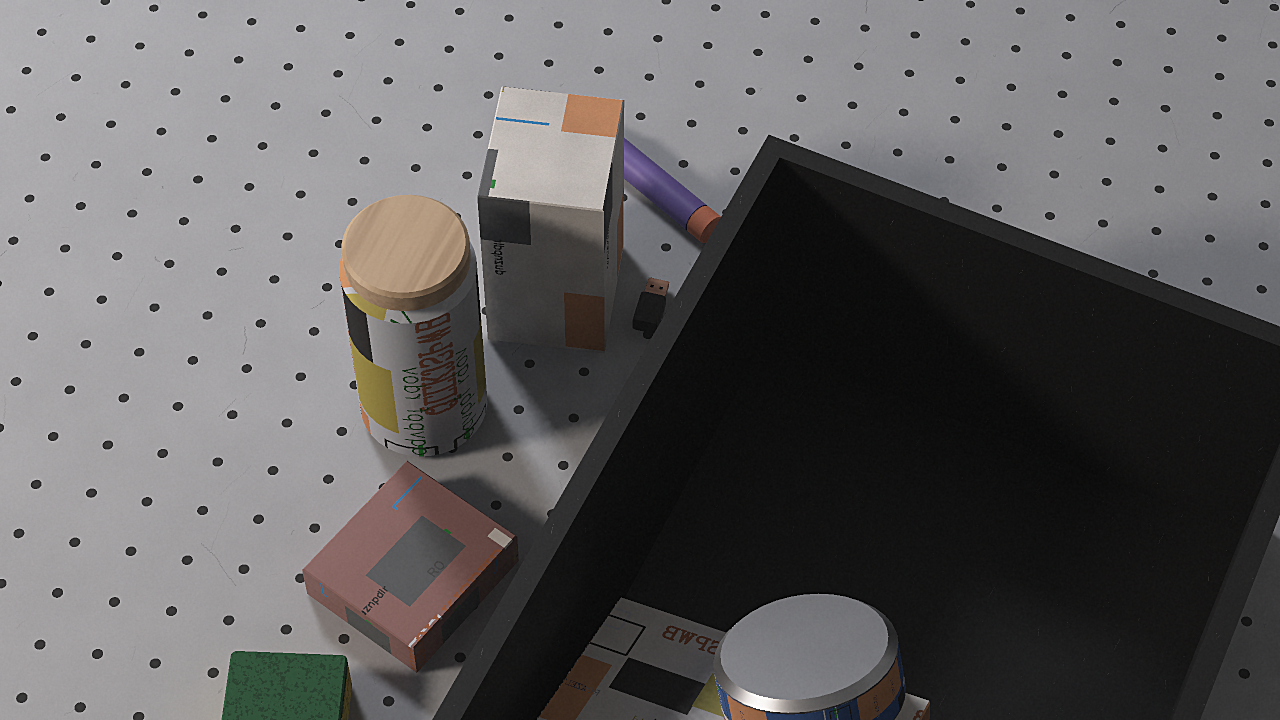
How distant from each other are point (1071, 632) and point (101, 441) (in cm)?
52.8

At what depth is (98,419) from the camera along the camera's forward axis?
1.378 m

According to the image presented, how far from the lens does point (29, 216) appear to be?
1.454 metres

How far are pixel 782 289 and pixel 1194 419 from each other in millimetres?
228

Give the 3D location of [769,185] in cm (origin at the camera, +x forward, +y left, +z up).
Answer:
(126.9, -6.5, 8.8)

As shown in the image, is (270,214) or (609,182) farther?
(270,214)

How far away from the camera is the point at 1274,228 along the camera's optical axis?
145.7 cm

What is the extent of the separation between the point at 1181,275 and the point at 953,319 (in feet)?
0.646

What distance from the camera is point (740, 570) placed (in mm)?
1326

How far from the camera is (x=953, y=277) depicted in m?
1.280

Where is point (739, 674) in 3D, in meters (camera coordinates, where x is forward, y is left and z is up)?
(1.140, -0.045, -0.142)

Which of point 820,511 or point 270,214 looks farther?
point 270,214

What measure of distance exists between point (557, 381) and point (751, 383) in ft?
0.351

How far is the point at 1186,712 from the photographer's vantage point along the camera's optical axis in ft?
3.608

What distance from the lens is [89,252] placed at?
144.0 cm

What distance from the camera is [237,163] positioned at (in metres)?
1.476

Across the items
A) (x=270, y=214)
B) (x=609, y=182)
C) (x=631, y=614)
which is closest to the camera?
(x=631, y=614)

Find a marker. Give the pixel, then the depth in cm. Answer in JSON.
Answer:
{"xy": [668, 194], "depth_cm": 144.4}
